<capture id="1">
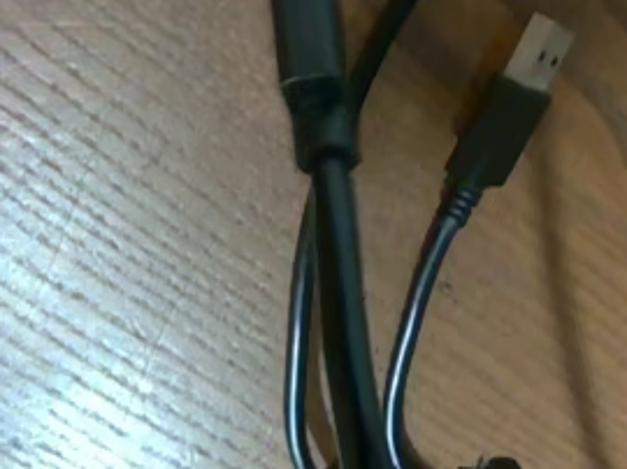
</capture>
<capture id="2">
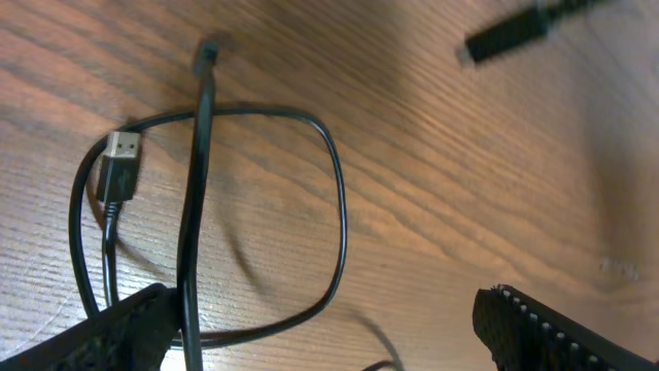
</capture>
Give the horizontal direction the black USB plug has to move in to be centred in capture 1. left
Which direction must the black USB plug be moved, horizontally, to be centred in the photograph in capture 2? right
